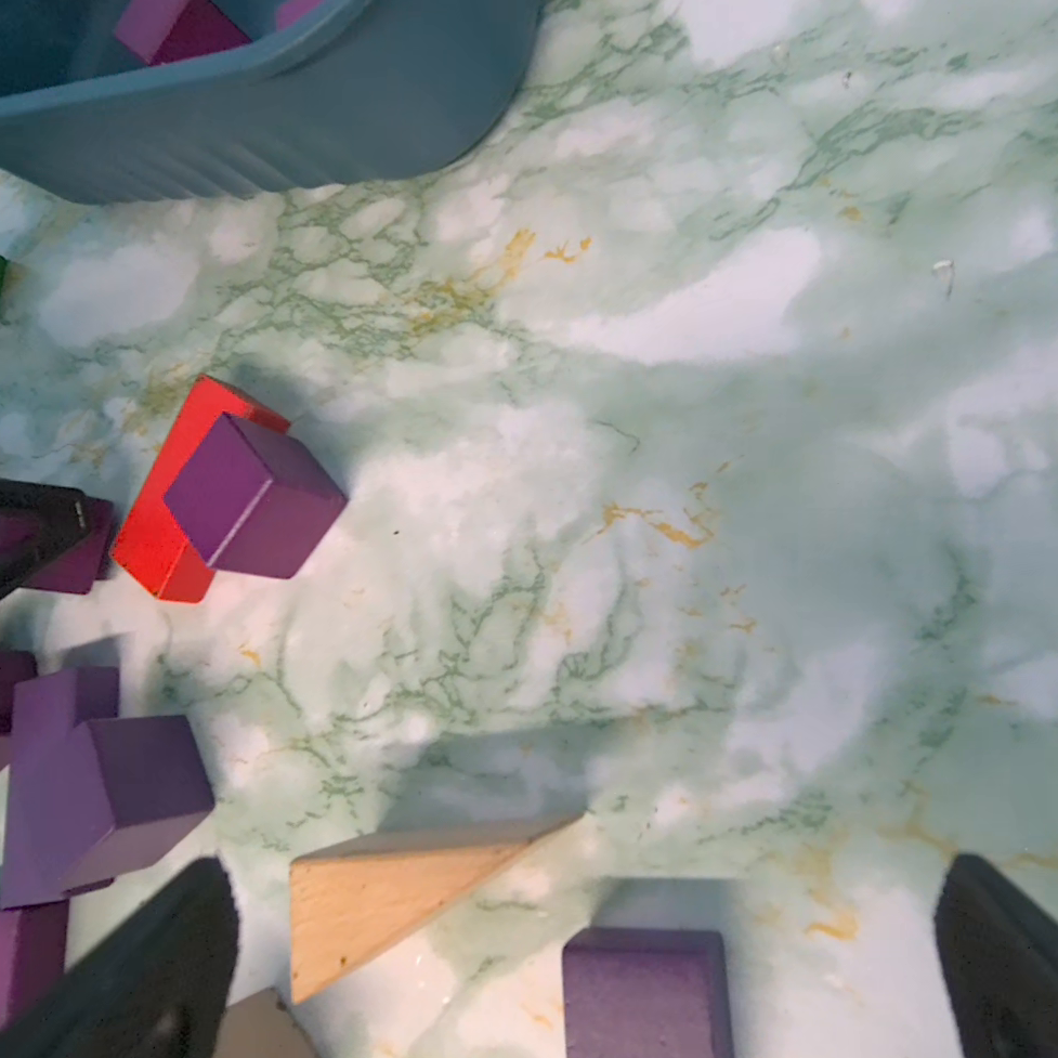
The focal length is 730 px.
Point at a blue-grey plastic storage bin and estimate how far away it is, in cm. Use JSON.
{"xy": [363, 94], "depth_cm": 18.2}
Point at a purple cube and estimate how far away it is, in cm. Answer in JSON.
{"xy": [644, 982], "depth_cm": 13.9}
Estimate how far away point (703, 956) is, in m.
0.138
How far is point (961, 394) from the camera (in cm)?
15.6
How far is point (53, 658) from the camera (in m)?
0.243
